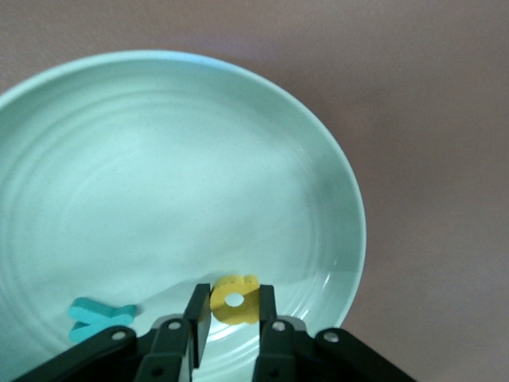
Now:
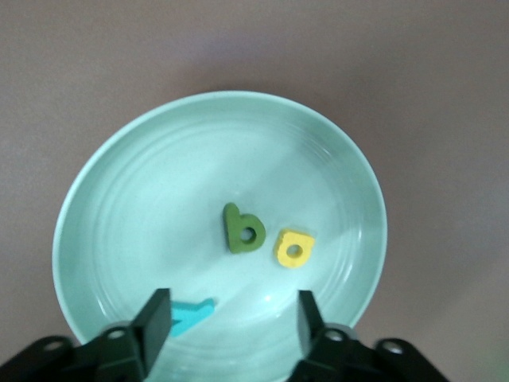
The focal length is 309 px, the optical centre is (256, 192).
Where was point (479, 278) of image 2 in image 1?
[437, 355]
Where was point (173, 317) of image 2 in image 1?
[79, 319]
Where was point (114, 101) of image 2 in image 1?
[78, 32]
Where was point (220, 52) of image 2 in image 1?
[227, 18]
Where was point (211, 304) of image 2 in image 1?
[132, 313]
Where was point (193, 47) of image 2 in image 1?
[197, 0]
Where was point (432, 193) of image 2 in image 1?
[415, 251]
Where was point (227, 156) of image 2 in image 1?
[200, 142]
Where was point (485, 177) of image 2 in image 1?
[473, 248]
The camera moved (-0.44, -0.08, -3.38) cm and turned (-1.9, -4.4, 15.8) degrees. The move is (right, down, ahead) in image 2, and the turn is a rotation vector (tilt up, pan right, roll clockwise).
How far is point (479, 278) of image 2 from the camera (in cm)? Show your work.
Same point in image 1: (437, 355)
Lens distortion: small
Corrected for the turn = (437, 355) rotated by (1.9, 4.4, -15.8) degrees = (506, 290)
Shift in x = 506 - 479 = 27 px
Pixels from centre = 506 - 256 = 250 px
Depth = (focal length × move right - pixels from centre × move ahead) / shift = (309 × (-0.44) - 250 × (-3.38)) / 27 = (-135.96 - (-845)) / 27 = 709.04 / 27 = 26.3 cm
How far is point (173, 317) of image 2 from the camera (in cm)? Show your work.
Same point in image 1: (79, 319)
Lens distortion: small
Corrected for the turn = (79, 319) rotated by (1.9, 4.4, -15.8) degrees = (148, 341)
Shift in x = 148 - 173 = -25 px
Pixels from centre = 148 - 256 = -108 px
Depth = (focal length × move right - pixels from centre × move ahead) / shift = (309 × (-0.44) - (-108) × (-3.38)) / (-25) = (-135.96 - 365.04) / (-25) = -501 / (-25) = 20.0 cm
